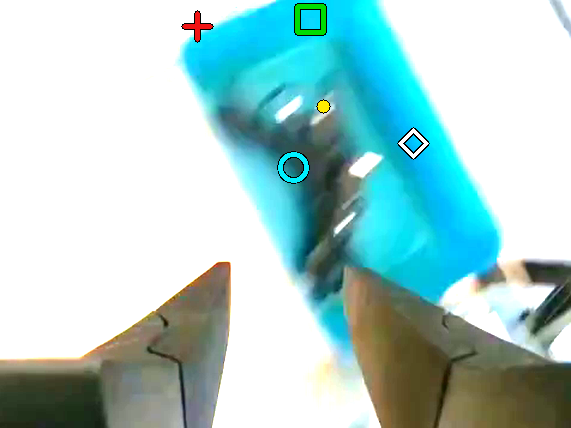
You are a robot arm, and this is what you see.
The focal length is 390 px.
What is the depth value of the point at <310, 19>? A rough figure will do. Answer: 24 centimetres from the camera.
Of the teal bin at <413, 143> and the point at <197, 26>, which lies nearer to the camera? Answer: It looks like the point at <197, 26> is nearer.
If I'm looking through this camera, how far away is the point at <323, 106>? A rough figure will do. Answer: The camera is 27 centimetres from the point at <323, 106>.
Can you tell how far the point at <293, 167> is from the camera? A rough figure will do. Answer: 26 centimetres.
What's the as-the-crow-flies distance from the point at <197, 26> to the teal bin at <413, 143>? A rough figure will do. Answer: My estimate is 15 centimetres.
